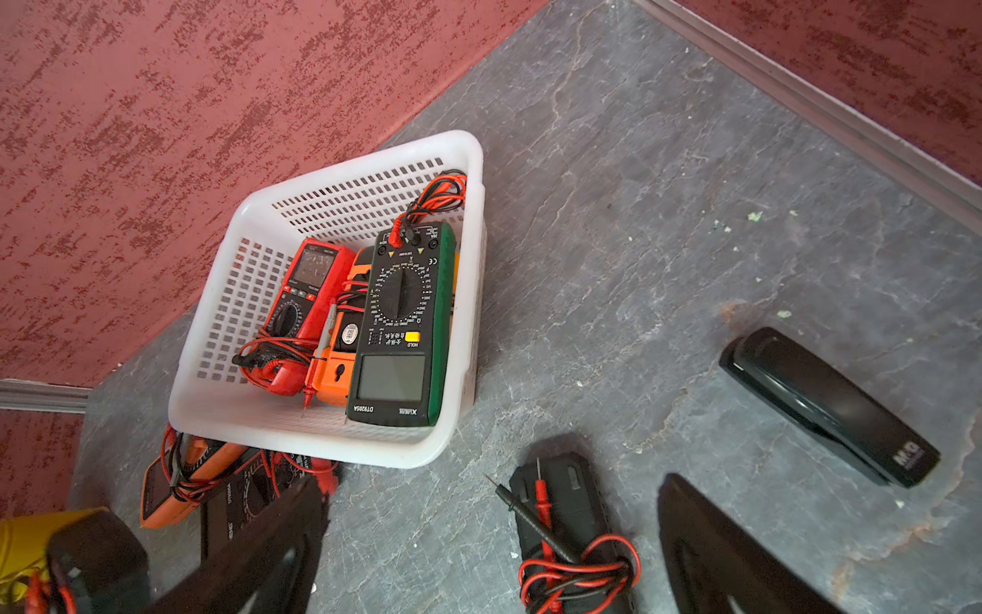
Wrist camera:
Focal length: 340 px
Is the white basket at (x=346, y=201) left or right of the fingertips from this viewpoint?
left
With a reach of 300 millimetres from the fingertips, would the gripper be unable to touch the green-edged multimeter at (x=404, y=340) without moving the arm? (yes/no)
No
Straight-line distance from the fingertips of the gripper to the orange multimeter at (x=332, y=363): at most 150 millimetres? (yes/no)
No
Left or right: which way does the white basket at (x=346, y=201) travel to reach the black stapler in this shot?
right
